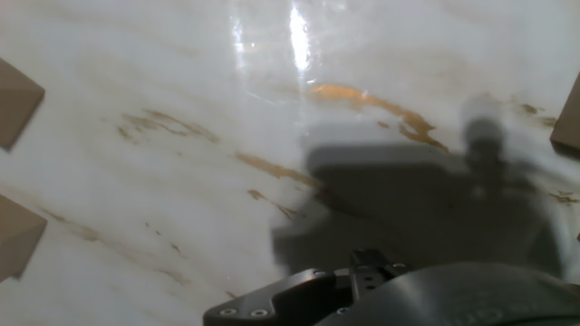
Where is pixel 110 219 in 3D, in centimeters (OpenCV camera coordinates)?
(-14.3, 4.2, 31.8)

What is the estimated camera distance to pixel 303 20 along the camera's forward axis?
290 mm

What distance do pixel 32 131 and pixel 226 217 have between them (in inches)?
6.23

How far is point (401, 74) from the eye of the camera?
0.963 ft

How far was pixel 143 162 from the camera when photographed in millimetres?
310

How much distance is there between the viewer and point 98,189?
1.031 ft

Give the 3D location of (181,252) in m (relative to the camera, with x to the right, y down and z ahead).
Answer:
(-0.089, 0.068, 0.321)

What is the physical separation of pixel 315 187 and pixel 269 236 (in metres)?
0.053

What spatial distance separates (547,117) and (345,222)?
164mm

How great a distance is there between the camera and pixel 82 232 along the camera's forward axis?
0.320 metres

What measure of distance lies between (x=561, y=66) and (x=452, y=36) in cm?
8.0

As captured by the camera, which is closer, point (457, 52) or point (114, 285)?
point (457, 52)

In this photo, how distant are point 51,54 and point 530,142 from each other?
35.4 cm

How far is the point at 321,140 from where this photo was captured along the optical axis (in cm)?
30.3

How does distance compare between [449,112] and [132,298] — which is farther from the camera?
[132,298]

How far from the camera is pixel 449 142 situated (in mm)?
301

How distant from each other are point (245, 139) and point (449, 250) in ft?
0.579

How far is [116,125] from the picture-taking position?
306 mm

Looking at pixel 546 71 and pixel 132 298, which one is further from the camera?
pixel 132 298

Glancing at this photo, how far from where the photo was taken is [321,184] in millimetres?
309

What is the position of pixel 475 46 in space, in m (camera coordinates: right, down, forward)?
(0.126, -0.083, 0.288)
